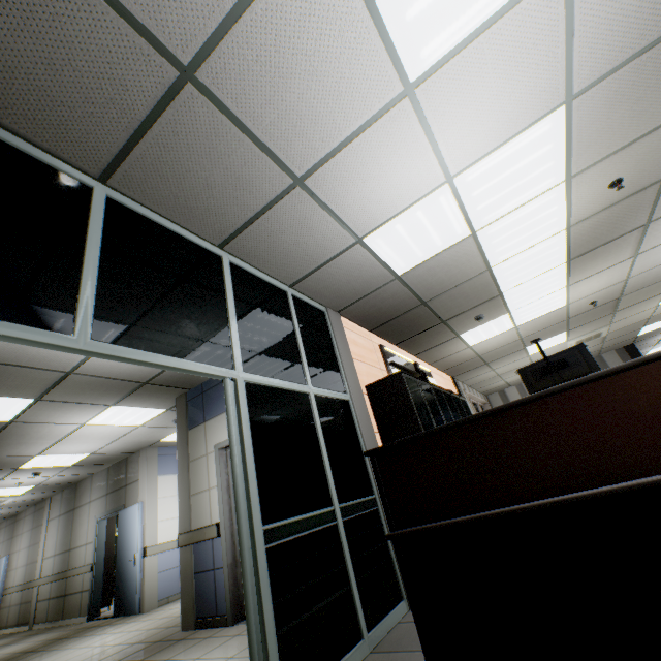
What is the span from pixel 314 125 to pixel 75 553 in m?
11.8

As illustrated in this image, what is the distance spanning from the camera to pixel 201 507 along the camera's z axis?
16.0ft

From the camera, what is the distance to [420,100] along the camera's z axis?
7.68 ft

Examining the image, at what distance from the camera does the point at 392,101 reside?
231 cm

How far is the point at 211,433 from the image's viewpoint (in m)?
5.18

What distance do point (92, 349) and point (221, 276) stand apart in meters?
1.39

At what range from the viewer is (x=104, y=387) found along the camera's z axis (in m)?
4.96

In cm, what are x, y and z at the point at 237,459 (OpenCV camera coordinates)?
(-63, 86, 221)

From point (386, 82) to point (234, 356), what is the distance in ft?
7.26

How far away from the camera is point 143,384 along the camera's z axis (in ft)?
17.1

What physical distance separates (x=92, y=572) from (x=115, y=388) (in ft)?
20.7

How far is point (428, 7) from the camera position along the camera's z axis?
74.4 inches

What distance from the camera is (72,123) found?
197 cm

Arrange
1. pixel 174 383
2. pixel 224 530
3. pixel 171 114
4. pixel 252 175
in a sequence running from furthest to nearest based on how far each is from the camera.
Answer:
pixel 174 383
pixel 224 530
pixel 252 175
pixel 171 114

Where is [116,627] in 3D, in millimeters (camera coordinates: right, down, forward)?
(-3860, 5349, 5953)

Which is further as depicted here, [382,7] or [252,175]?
[252,175]

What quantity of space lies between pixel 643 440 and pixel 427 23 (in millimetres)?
2445

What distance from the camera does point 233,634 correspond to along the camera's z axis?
3664mm

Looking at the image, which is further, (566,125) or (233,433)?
(566,125)

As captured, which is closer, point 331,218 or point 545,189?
point 331,218

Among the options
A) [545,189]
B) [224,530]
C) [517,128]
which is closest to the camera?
[517,128]

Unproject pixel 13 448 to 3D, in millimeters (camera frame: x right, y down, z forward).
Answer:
(-5938, 2218, 6199)

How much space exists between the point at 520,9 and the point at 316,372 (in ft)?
10.4
